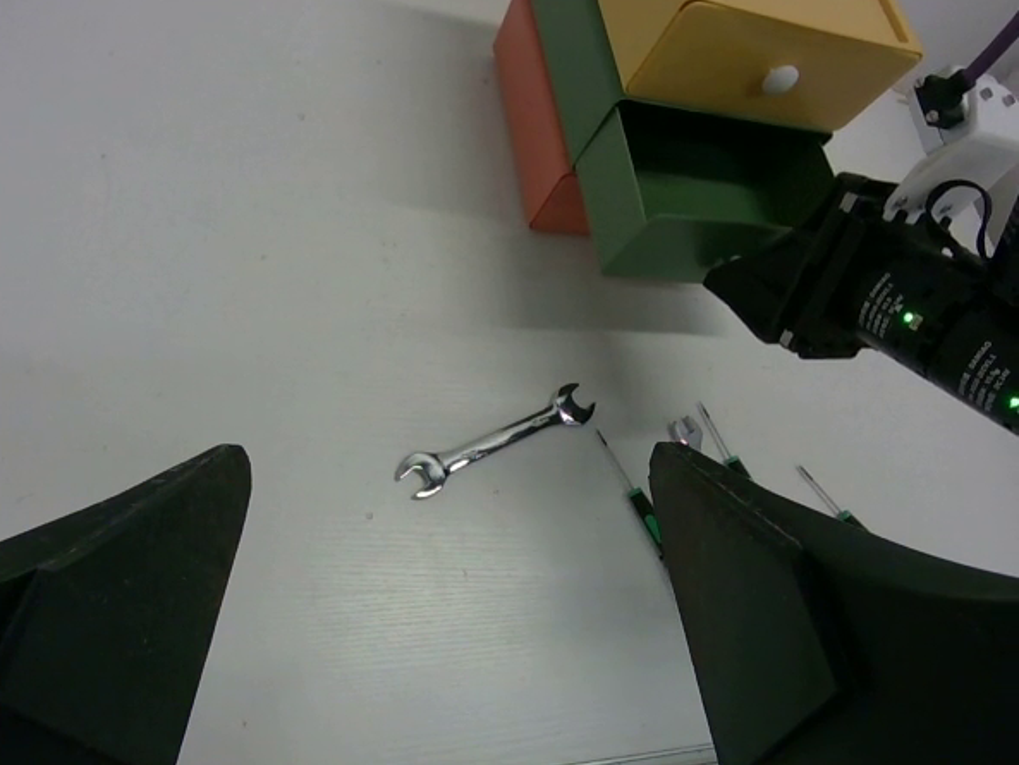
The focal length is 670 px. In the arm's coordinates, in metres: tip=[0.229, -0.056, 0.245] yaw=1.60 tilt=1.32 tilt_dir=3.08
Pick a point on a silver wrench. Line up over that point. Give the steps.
Silver wrench: pixel (432, 466)
Where the gripper would land: (314, 592)
Offset right in the picture ≈ 0.065 m
Offset up in the picture ≈ 0.078 m
Picture right, in the arm's axes = (cos(yaw), sin(yaw)) = (cos(1.60), sin(1.60)) = (-0.029, 1.000)
Picture up, in the arm's axes = (-sin(yaw), cos(yaw)) = (-1.000, -0.029)
Move = offset right × picture right + offset up × picture up = 0.065 × (-0.029, 1.000) + 0.078 × (-1.000, -0.029) = (-0.080, 0.063) m
Goal = tip + move = (0.229, -0.056) + (-0.080, 0.063) = (0.149, 0.007) m
Distance to move = √((-0.080)² + 0.063²) = 0.102 m
Lined up to begin with (within 0.02 m)? 0.102 ≥ 0.02, so no
